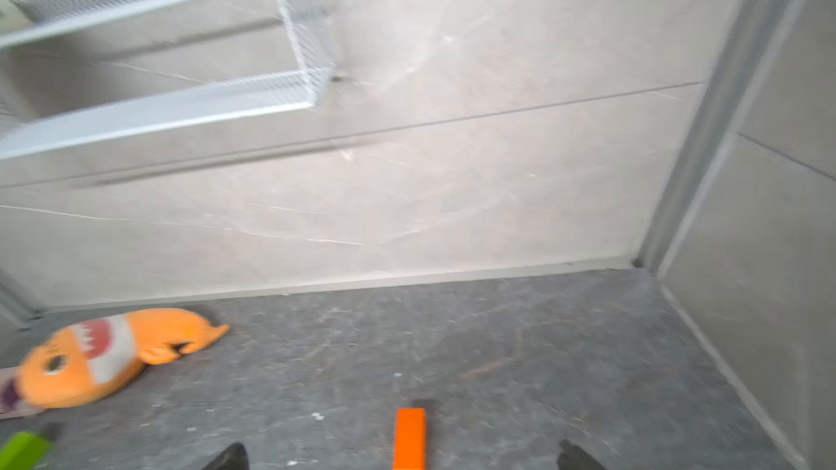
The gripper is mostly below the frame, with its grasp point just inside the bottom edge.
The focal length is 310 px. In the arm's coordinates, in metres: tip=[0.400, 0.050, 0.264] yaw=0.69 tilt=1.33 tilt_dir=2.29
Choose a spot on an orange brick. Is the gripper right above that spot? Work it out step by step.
Orange brick: at (410, 463)
Where the gripper would land: below the picture
Error right in the picture ~ -0.030 m
Error up in the picture ~ 0.082 m
Picture right, in the arm's axes = (cos(yaw), sin(yaw)) = (cos(0.69), sin(0.69)) = (0.771, 0.637)
Picture up, in the arm's axes = (-sin(yaw), cos(yaw)) = (-0.637, 0.771)
Move = error right * picture right + error up * picture up = -0.030 * (0.771, 0.637) + 0.082 * (-0.637, 0.771) = (-0.075, 0.044) m
Target = tip + move = (0.400, 0.050) + (-0.075, 0.044) = (0.325, 0.094) m
Length of the move = sqrt((-0.075)**2 + 0.044**2) = 0.087 m
Lined up (within 0.02 m)? 0.087 >= 0.02, so no
